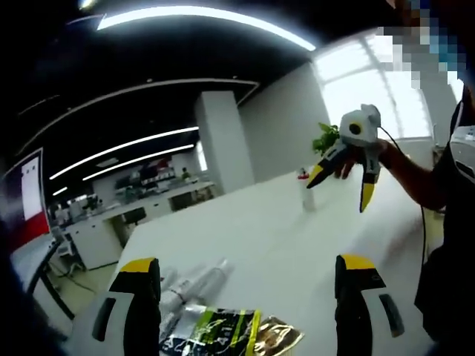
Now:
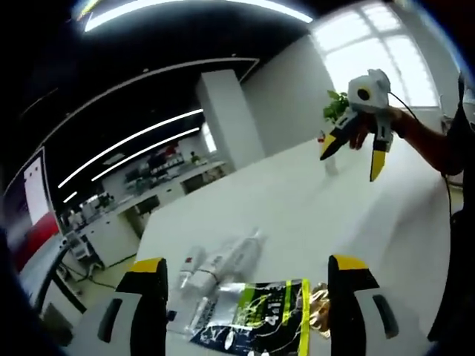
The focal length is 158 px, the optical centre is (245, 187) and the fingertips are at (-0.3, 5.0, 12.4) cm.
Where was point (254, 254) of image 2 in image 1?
[217, 283]
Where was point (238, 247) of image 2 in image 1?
[204, 275]
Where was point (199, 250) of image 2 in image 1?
[172, 271]
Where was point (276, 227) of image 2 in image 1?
[247, 258]
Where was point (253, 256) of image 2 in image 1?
[216, 284]
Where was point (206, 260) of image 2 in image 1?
[177, 281]
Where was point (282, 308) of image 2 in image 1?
[232, 333]
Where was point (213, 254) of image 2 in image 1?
[183, 276]
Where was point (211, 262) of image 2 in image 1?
[180, 284]
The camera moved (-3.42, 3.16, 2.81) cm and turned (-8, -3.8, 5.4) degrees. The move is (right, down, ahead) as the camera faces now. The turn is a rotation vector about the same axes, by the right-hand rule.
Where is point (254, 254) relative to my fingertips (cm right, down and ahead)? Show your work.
In image 1: (217, 283)
Lens distortion: too large to triangulate
Depth by eye ≈ 25.8 cm
Right of the camera ≈ 1.6 cm
Down from the camera ≈ 11.9 cm
Offset = (right, down, depth) − fingertips = (1.6, 11.9, 25.8) − (-0.3, 5.0, 12.4) = (1.9, 6.9, 13.4) cm
Would closing now pinch that exact spot? no
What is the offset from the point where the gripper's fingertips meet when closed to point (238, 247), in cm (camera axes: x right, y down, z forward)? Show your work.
In image 1: (204, 275)
Lens distortion: too large to triangulate
Depth by eye ≈ 27.1 cm
Right of the camera ≈ -1.2 cm
Down from the camera ≈ 10.9 cm
Offset = (right, down, depth) − fingertips = (-1.2, 10.9, 27.1) − (-0.3, 5.0, 12.4) = (-0.9, 5.9, 14.7) cm
Would closing now pinch that exact spot? no
